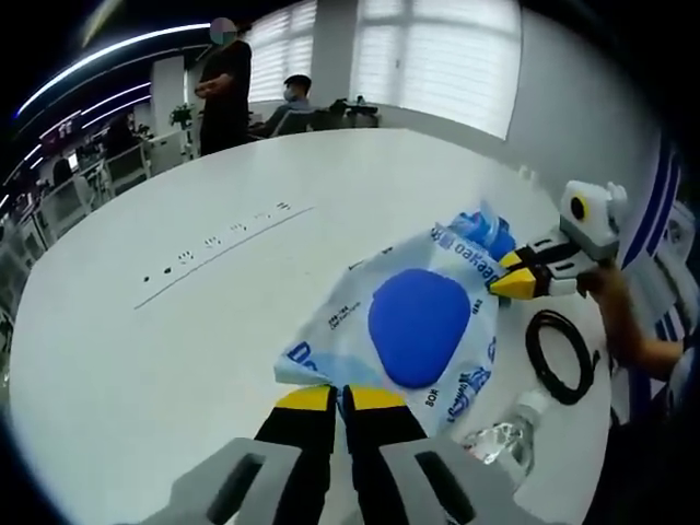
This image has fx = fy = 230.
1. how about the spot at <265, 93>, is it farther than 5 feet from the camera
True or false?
True
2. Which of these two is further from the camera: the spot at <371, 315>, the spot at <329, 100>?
spot at <329, 100>
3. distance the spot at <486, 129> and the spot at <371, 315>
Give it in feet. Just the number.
7.3
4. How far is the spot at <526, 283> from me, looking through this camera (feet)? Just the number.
0.6
